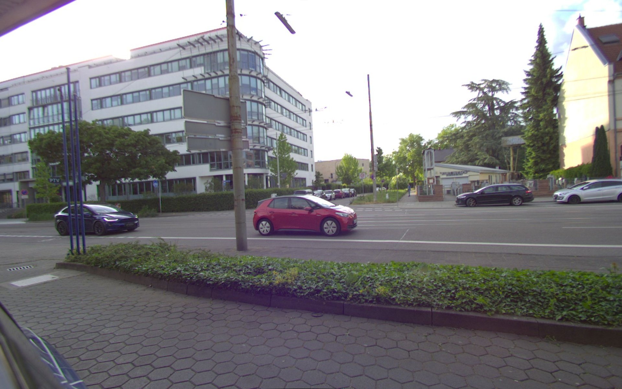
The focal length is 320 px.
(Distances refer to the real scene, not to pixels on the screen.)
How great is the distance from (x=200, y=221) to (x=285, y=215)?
12255 mm

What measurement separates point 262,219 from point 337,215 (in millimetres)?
2986

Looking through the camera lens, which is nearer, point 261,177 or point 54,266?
point 54,266

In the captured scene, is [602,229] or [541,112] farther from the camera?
[541,112]

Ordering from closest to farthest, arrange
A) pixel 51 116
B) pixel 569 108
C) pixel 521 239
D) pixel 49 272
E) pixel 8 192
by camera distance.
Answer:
1. pixel 49 272
2. pixel 521 239
3. pixel 569 108
4. pixel 51 116
5. pixel 8 192

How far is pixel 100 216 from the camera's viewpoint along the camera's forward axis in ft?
56.6

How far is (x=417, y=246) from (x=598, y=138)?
27.6 metres

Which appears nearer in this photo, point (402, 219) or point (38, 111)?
point (402, 219)

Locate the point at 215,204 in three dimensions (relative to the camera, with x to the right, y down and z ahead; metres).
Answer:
(-9.08, 1.11, 32.38)

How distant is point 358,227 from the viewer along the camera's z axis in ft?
45.8

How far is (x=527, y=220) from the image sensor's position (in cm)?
1298

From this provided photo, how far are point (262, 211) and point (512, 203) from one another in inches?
731

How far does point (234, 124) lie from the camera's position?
9.19 m

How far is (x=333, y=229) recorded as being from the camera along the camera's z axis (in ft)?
39.3

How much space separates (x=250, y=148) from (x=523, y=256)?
7.58 meters

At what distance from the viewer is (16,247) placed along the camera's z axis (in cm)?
1447

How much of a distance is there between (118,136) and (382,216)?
26081 mm

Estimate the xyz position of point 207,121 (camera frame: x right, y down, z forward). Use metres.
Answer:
(-2.72, -1.94, 8.95)

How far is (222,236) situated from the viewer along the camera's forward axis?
13.9 meters

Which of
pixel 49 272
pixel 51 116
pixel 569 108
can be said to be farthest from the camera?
pixel 51 116

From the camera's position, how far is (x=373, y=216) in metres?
18.9

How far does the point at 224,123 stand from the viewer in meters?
9.38

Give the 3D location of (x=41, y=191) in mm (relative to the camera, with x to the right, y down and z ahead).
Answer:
(-34276, -275, 41945)
